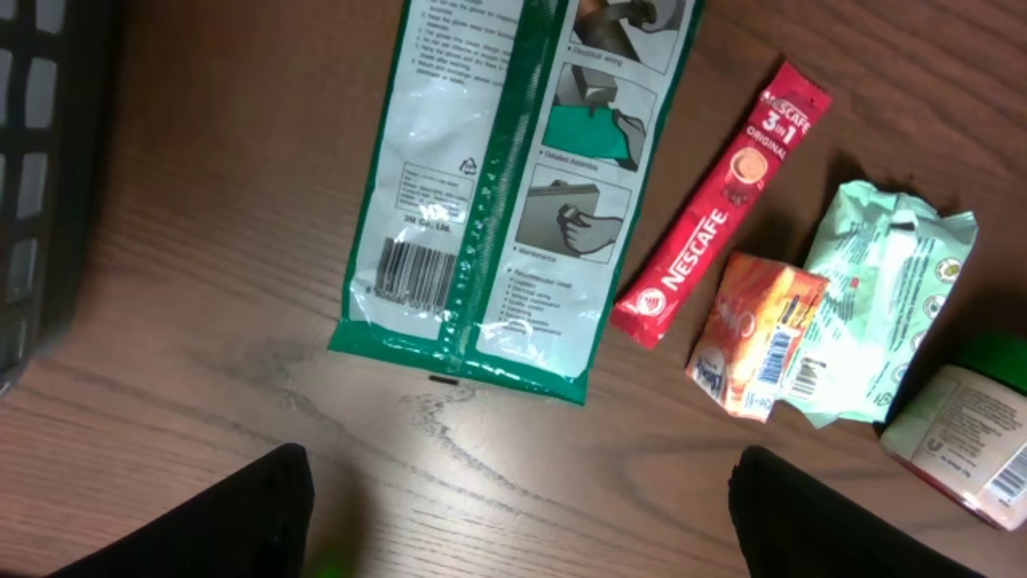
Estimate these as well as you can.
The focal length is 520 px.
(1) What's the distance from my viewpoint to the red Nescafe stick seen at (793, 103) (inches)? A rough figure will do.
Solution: around 10 in
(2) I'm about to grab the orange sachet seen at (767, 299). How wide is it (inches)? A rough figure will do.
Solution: around 2 in
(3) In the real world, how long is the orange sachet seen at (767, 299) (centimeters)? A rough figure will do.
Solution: around 7 cm
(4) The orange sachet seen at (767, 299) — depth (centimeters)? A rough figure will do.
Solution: around 24 cm
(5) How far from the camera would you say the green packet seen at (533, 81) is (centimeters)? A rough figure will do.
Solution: around 24 cm
